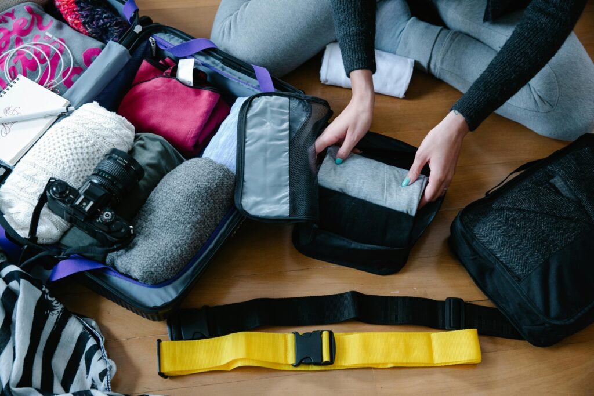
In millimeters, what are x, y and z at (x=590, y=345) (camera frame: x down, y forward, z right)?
(303, 1005, 601)

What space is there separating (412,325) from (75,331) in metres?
0.67

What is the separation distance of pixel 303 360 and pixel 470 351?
33 centimetres

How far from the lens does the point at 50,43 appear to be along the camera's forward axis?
1120 mm

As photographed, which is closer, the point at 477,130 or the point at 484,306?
the point at 484,306

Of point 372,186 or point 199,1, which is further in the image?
point 199,1

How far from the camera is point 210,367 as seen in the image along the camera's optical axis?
3.11 feet

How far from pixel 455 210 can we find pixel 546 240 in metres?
0.24

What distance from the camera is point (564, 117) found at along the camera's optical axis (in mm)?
1130

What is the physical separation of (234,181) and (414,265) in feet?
1.42

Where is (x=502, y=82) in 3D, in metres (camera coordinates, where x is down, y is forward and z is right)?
(-0.21, 0.91, 0.38)

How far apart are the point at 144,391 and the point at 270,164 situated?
1.65 ft

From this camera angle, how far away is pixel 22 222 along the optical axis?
91 cm

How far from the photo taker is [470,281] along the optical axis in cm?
106

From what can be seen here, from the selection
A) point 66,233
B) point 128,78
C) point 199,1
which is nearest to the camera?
point 66,233

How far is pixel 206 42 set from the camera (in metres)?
1.12

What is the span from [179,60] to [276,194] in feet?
1.46

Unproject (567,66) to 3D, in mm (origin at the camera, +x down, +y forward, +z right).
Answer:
(-294, 1101, 607)

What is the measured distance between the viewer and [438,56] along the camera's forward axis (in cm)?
120

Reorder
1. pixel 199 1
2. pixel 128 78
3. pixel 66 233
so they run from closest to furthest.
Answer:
pixel 66 233, pixel 128 78, pixel 199 1

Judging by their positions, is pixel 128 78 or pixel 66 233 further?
pixel 128 78

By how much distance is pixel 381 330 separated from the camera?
1.01 meters

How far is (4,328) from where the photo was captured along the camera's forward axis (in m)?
0.87
